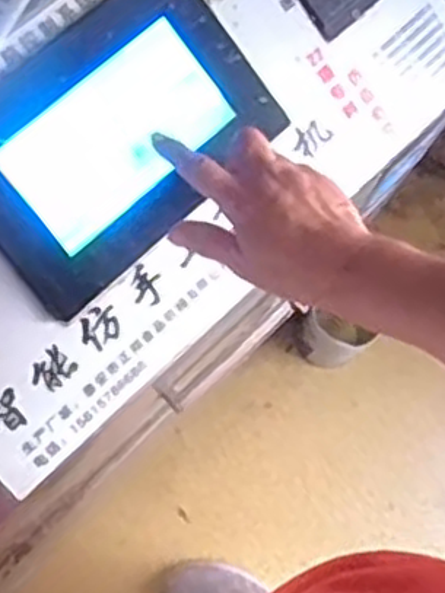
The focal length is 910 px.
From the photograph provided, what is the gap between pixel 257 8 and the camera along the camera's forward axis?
2.062 feet

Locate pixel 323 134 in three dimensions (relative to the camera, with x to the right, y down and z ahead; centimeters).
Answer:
(7.4, -11.9, 66.4)

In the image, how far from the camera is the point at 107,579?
4.247 ft

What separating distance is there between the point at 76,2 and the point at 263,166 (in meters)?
0.170

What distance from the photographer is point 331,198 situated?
54.7cm

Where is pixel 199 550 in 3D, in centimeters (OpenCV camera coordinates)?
(-3.5, 35.1, 132.5)

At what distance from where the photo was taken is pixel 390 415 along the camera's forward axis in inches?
53.81

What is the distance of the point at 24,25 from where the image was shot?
56.7cm

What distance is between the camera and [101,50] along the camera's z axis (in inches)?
23.28

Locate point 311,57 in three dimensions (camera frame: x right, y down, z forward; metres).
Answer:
(0.065, -0.175, 0.652)

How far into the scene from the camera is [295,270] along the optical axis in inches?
20.82

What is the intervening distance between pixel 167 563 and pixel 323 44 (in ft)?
2.862

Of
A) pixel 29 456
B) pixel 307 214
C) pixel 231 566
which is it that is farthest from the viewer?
pixel 231 566

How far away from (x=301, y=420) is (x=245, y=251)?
0.852m

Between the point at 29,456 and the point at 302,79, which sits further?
the point at 302,79

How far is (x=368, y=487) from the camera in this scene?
137.0 cm

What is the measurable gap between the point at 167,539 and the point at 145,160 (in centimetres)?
83.2

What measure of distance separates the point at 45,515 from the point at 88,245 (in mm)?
329

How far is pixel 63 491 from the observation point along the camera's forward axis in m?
0.819

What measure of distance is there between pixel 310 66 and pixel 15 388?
307 mm

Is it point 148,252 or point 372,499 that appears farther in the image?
point 372,499

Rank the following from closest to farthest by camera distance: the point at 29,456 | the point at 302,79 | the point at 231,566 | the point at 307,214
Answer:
the point at 307,214
the point at 29,456
the point at 302,79
the point at 231,566
